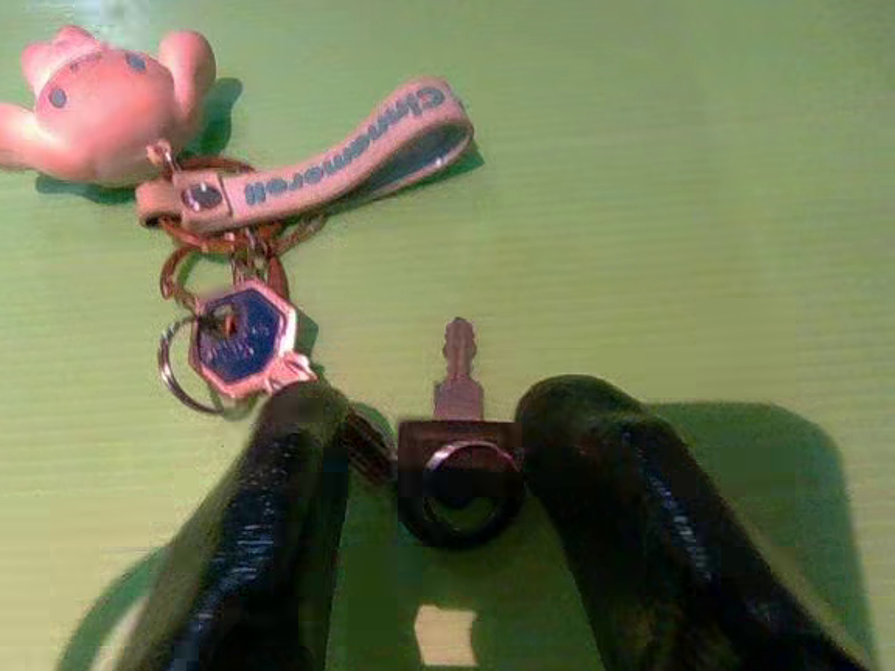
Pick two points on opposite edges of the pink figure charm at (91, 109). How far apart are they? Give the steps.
True size ~ 3.2 cm
Edges: (88, 184), (94, 38)
Size in pixels = sqrt((94 - 88)**2 + (184 - 38)**2) = 146 px
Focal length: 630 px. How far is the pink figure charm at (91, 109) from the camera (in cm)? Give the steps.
Depth = focal length * true size / size in pixels = 630 * 3.2 / 146 = 13.8 cm
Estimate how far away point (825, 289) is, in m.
0.122
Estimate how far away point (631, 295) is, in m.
0.125
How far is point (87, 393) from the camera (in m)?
0.124
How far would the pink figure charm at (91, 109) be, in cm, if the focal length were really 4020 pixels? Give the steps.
Depth = focal length * true size / size in pixels = 4020 * 3.2 / 146 = 88.1 cm
